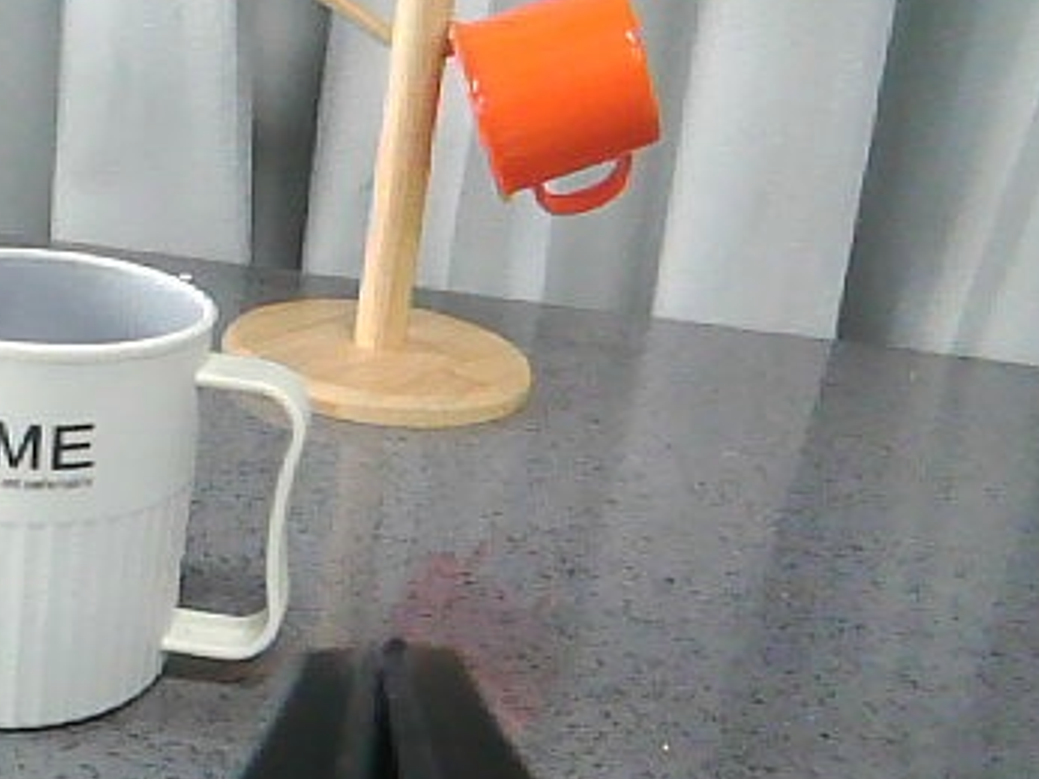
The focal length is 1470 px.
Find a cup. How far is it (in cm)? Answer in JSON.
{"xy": [28, 382], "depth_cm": 31.1}
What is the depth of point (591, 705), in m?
0.390
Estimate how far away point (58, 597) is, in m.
0.333
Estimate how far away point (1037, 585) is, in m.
0.499
